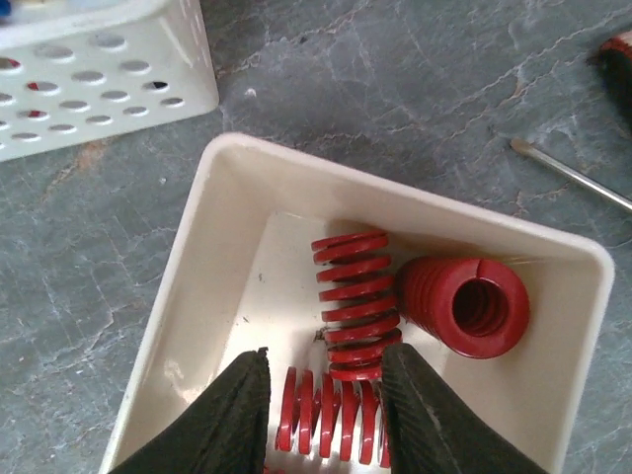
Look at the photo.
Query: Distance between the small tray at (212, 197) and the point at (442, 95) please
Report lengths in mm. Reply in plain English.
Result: Roughly 120 mm in a straight line.
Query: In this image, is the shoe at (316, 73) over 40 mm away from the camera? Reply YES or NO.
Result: I don't see any shoe in this image.
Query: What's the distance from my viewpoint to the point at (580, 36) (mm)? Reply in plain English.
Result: The camera is 171 mm from the point at (580, 36).
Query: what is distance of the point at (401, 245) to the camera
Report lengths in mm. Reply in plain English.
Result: Depth: 156 mm.
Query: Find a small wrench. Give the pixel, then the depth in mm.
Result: The camera can't see the small wrench from here.
